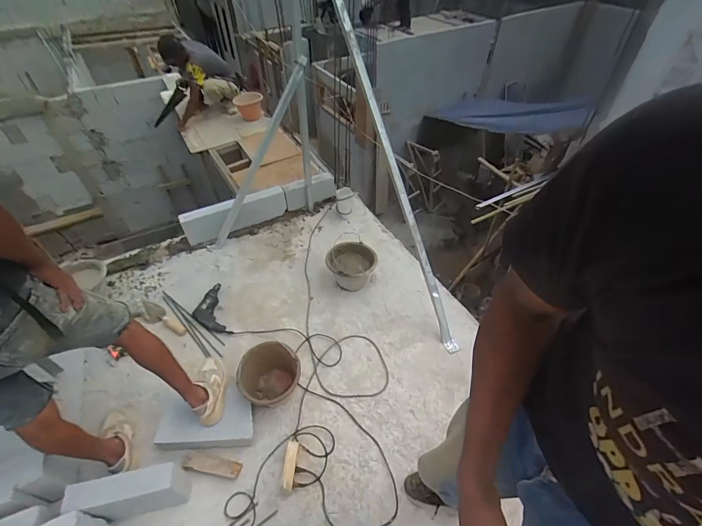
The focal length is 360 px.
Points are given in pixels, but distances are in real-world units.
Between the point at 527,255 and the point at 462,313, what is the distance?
1.439m

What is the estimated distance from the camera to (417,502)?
1155mm

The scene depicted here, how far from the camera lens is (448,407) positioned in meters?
1.400

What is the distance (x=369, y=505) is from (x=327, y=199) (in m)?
1.539

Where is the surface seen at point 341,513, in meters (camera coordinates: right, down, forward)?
(-0.031, 0.815, 1.160)

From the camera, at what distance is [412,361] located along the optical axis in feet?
5.019

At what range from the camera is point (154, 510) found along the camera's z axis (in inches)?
44.10

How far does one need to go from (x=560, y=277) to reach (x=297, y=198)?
1.911 m

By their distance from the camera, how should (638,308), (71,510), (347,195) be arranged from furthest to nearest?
(347,195) > (71,510) > (638,308)

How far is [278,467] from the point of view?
125.2 cm

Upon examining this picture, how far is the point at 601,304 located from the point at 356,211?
6.490 ft

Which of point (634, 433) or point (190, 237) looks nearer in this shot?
point (634, 433)

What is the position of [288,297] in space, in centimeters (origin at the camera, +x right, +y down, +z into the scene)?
(-30.9, 16.9, 175.6)

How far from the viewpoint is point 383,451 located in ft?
4.222

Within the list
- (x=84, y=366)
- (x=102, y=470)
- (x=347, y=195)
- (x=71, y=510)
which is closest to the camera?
(x=71, y=510)

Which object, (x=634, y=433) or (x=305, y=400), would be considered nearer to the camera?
(x=634, y=433)

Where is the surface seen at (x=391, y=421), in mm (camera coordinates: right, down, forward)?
(155, 606, 1363)

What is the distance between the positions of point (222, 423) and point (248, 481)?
0.700ft

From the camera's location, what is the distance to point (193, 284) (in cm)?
183.3

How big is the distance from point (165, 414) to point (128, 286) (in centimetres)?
83.3

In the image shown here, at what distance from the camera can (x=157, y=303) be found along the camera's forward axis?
170.1 cm

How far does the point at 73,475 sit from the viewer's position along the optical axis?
1093 millimetres
